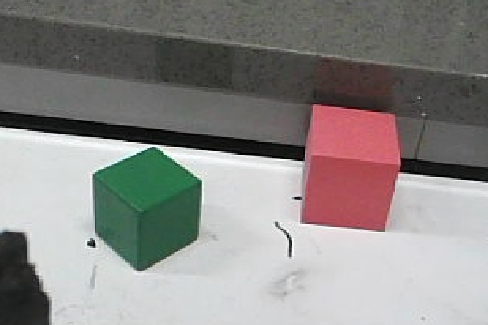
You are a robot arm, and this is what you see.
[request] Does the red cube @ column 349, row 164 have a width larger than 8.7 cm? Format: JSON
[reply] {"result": false}
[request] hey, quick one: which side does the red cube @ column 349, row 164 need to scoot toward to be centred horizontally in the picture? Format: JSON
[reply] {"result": "left"}
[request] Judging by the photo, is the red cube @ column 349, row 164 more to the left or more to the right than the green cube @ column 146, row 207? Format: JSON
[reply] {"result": "right"}
